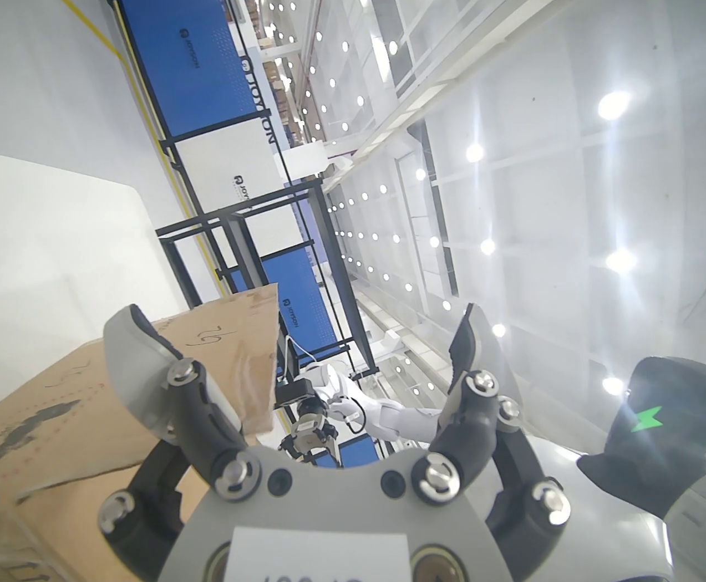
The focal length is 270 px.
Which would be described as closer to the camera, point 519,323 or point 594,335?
point 594,335

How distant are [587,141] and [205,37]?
462.2cm

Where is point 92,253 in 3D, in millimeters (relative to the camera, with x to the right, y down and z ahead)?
(-430, -64, 396)

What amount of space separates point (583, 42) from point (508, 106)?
1.05 m

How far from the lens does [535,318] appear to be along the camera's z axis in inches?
180.87

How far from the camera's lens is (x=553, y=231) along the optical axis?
3959 mm

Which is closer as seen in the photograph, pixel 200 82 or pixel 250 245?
pixel 250 245

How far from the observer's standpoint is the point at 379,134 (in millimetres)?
5190

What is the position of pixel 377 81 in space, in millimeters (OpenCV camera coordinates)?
(453, -3751, 4703)

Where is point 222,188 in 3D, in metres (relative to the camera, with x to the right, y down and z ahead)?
(-1.430, -1.128, 2.810)

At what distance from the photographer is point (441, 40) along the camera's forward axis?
12.211 feet

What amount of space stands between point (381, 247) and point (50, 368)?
22.731 ft

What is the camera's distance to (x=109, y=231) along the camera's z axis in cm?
45.5

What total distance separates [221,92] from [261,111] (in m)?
0.44

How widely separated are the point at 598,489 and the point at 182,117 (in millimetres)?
3701

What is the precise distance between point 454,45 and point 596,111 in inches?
80.55

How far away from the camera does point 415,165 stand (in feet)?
17.54

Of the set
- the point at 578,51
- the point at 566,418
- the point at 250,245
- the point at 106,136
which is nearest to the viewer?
the point at 250,245

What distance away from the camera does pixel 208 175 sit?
274.7 centimetres

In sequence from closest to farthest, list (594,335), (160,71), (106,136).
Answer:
1. (106,136)
2. (160,71)
3. (594,335)

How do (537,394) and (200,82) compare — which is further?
(537,394)

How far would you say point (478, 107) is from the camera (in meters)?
4.14

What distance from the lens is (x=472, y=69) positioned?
400.6 centimetres
